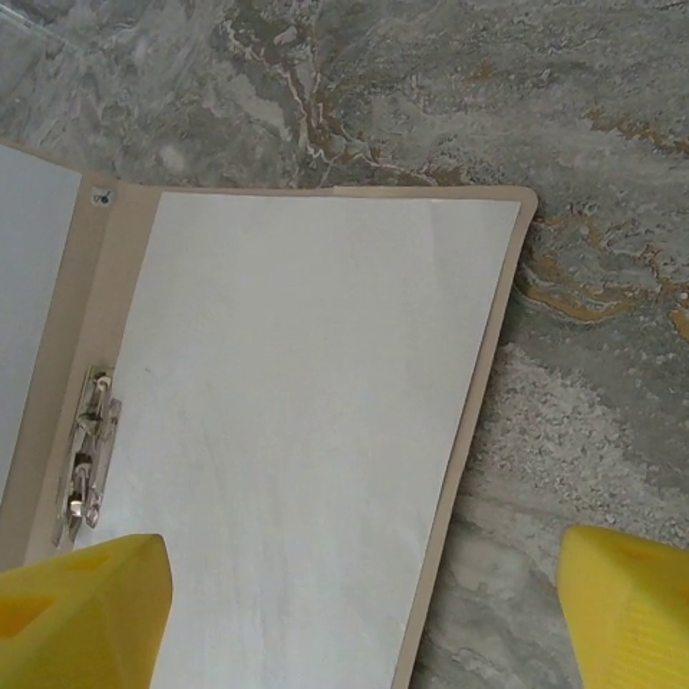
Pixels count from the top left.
How much left-right adjustment before the fingers are lined up with the metal clip at pixel column 88, row 454? A rough figure will do.
For the metal clip at pixel column 88, row 454: 15 cm to the left.

The files at pixel column 299, row 432: left or right of the hand?
Left, judging by the image.

how far till the fingertips are even with the files at pixel column 299, row 432
A rough figure will do.
I'd say 11 cm.

Ignoring left-right and up-down, how far ahead of the fingers along the tool axis is the metal clip at pixel column 88, row 454? A rough figure will do.
I'd say 19 cm.

